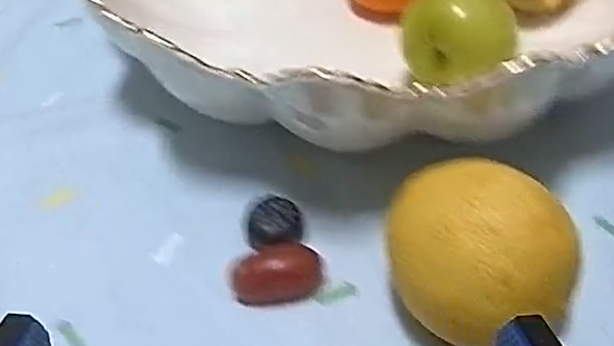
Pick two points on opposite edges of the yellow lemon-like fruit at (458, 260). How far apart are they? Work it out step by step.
Real size ≈ 5.4 cm
Opposite edges: (394, 290), (566, 210)
Apparent size = √((566 - 394)² + (290 - 210)²) = 190 px
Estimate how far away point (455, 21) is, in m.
0.25
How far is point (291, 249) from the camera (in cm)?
22.3
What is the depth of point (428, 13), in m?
0.25
